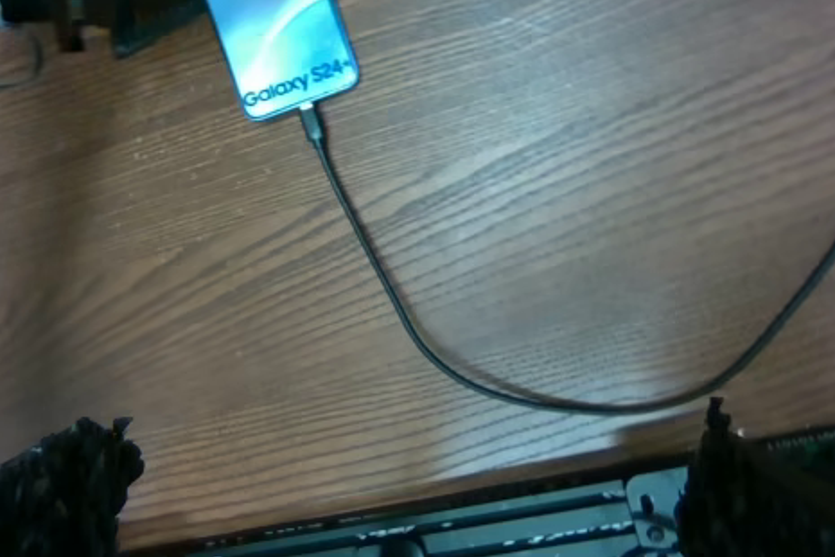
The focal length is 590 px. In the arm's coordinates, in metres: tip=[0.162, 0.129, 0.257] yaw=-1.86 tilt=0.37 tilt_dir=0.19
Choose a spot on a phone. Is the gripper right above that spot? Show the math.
Phone: pixel (282, 36)
Going straight down, the gripper lands at: (492, 256)
Offset right in the image ≈ -0.132 m
Offset up in the image ≈ 0.135 m
Image right, in the arm's axes = (cos(yaw), sin(yaw)) = (cos(-1.86), sin(-1.86)) = (-0.285, -0.958)
Image up, in the arm's axes = (-sin(yaw), cos(yaw)) = (0.958, -0.285)
Move = offset right * image right + offset up * image up = -0.132 * (-0.285, -0.958) + 0.135 * (0.958, -0.285) = (0.167, 0.088) m
Goal = tip + move = (0.162, 0.129) + (0.167, 0.088) = (0.329, 0.217) m
Length of the move = sqrt(0.167^2 + 0.088^2) = 0.189 m
Lined up (within 0.02 m)? 0.189 >= 0.02, so no
